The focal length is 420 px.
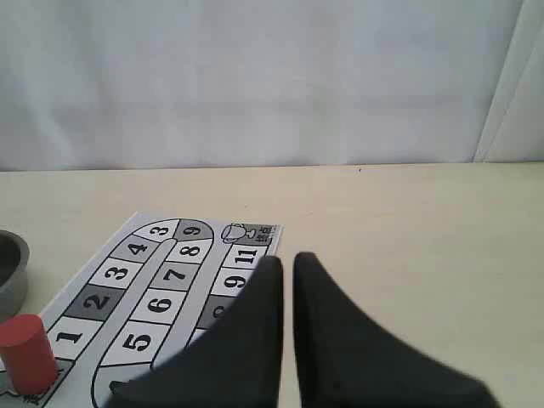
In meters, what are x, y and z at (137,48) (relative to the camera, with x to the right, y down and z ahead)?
(-0.199, -0.208, 0.628)

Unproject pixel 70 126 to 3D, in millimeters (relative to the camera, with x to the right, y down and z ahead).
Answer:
(-328, -100, 691)

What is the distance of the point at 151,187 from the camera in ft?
2.177

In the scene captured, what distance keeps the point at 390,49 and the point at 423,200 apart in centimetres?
22.9

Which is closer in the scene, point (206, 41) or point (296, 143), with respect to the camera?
point (206, 41)

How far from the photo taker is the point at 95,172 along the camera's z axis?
0.718 meters

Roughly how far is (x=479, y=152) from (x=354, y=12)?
32.4cm

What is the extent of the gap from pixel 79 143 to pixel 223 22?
31.8 cm

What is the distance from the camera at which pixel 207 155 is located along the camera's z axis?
2.362 ft

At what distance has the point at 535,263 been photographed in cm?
47.6

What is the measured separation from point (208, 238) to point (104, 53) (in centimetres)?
33.1

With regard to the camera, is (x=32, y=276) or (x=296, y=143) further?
(x=296, y=143)

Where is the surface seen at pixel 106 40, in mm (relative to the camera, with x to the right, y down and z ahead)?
(-242, -217, 622)

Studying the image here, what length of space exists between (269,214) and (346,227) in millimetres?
107

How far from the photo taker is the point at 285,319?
0.404m

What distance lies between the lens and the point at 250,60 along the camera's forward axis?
63.7 centimetres

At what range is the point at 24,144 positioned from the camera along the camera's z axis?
0.708 meters

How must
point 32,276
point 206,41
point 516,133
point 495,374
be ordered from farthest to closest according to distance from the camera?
point 516,133, point 206,41, point 32,276, point 495,374

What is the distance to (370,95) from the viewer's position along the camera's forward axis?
2.187ft

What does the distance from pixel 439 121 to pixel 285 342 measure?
0.475 meters

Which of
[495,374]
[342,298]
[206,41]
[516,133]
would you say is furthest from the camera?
[516,133]

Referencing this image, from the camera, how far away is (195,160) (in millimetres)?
723

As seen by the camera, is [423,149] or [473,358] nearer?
[473,358]
